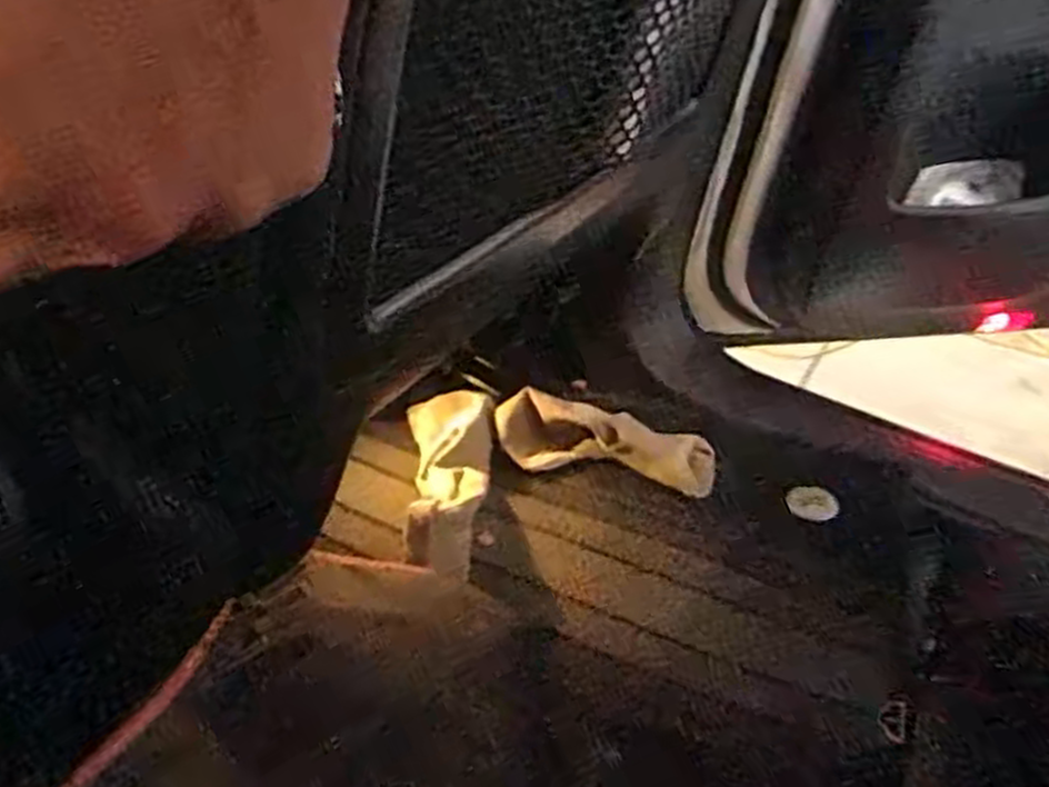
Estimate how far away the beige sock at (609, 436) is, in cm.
76.7
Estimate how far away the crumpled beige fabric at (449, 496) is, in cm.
70.5
